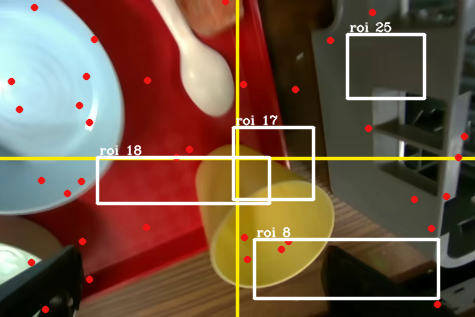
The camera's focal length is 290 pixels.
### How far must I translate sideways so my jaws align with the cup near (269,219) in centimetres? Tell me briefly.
Close to 4.6 cm right.

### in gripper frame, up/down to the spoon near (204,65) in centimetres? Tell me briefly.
You need 4.5 cm up.

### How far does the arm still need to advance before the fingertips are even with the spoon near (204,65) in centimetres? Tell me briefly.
Approx. 12.5 cm.

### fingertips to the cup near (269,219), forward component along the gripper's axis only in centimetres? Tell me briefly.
Estimated 8.9 cm.

